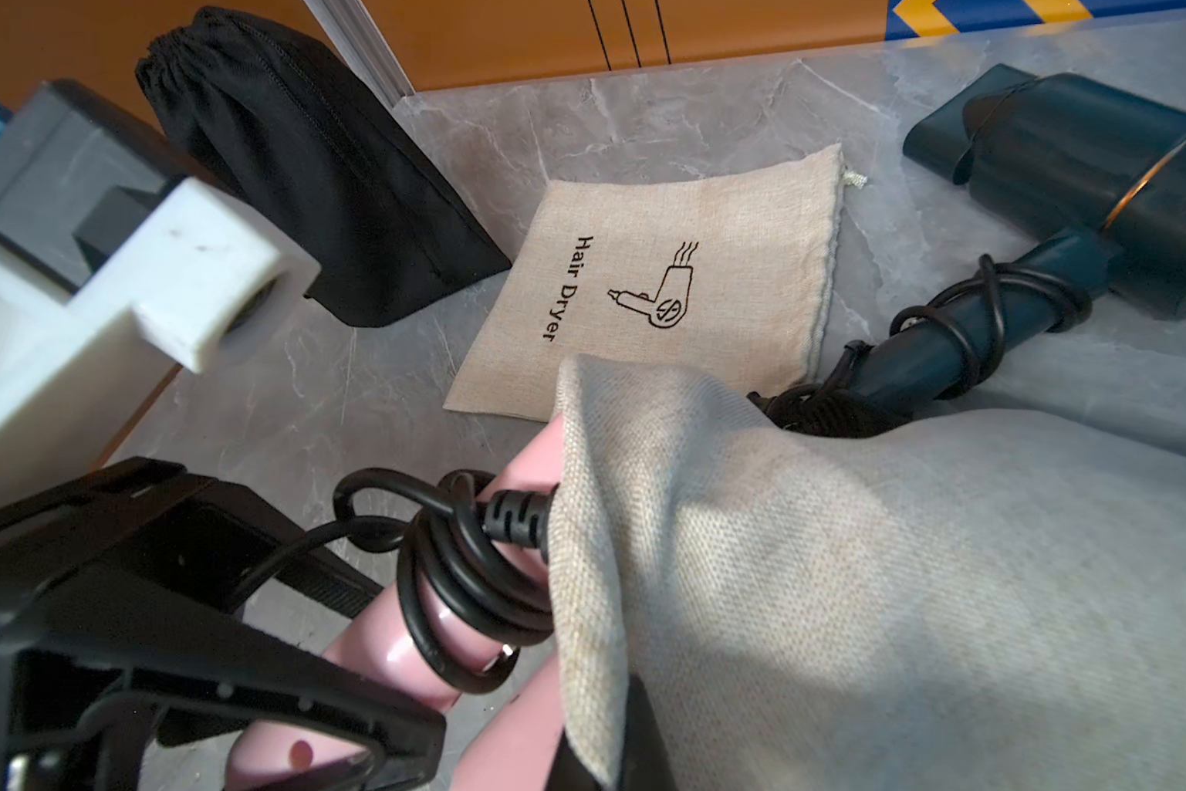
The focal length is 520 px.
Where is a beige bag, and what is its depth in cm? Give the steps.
Position in the image: (685, 274)
Edges: (495, 305), (832, 266)
Span in the image = sqrt((832 - 495)^2 + (305 - 266)^2) = 339 px
Actual span: about 24.3 cm
Distance = focal length * actual span / span in the image = 520 * 24.3 / 339 = 37.3 cm
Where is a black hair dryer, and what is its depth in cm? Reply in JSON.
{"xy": [1164, 200], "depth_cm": 21.5}
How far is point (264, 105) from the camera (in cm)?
30.8
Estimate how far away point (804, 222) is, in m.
0.328
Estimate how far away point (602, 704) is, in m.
0.077
